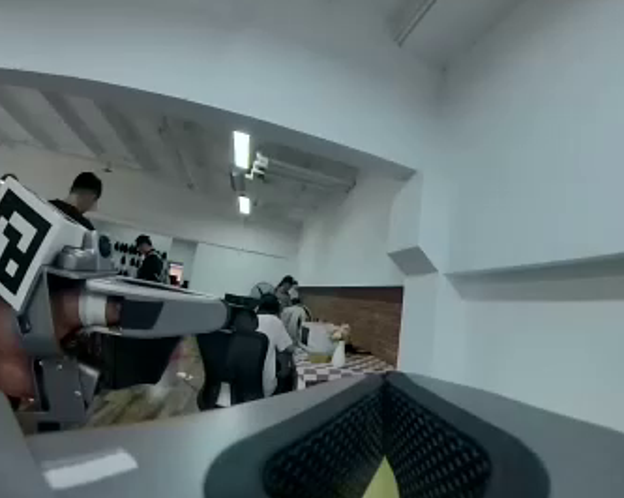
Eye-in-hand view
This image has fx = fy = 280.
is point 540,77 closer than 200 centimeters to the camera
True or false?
true
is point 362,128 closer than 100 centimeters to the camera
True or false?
false
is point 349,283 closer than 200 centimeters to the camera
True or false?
false
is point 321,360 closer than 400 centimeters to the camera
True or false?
true
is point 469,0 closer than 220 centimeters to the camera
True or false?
true
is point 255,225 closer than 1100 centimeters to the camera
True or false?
true
